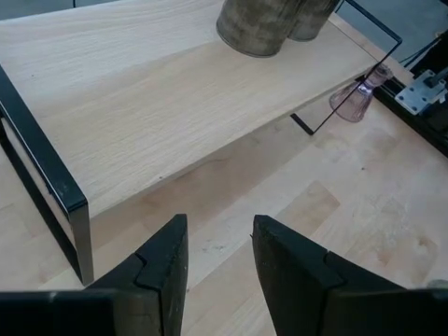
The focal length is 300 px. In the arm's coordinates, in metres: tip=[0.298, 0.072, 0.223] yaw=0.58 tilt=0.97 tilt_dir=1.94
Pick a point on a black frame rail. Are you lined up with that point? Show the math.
Black frame rail: at (4, 104)
Where the gripper would land if it went straight down: (131, 315)
Offset right in the image ≈ -0.107 m
Offset up in the image ≈ 0.083 m
Image right, in the arm's axes = (cos(yaw), sin(yaw)) = (cos(0.58), sin(0.58)) = (0.836, 0.548)
Image up, in the arm's axes = (-sin(yaw), cos(yaw)) = (-0.548, 0.836)
Move = offset right × image right + offset up × image up = -0.107 × (0.836, 0.548) + 0.083 × (-0.548, 0.836) = (-0.135, 0.011) m
New position = tip + move = (0.298, 0.072) + (-0.135, 0.011) = (0.163, 0.083) m
Distance to move = √((-0.135)² + 0.011²) = 0.135 m
Lined up (within 0.02 m)? 0.135 ≥ 0.02, so no
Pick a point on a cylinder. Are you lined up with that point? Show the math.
Cylinder: at (257, 21)
Where the gripper would land if it went straight down: (131, 315)
Offset right in the image ≈ 0.067 m
Offset up in the image ≈ 0.231 m
Image right, in the arm's axes = (cos(yaw), sin(yaw)) = (cos(0.58), sin(0.58)) = (0.836, 0.548)
Image up, in the arm's axes = (-sin(yaw), cos(yaw)) = (-0.548, 0.836)
Move = offset right × image right + offset up × image up = 0.067 × (0.836, 0.548) + 0.231 × (-0.548, 0.836) = (-0.071, 0.230) m
New position = tip + move = (0.298, 0.072) + (-0.071, 0.230) = (0.227, 0.302) m
Distance to move = √((-0.071)² + 0.230²) = 0.241 m
Lined up (within 0.02 m)? 0.241 ≥ 0.02, so no
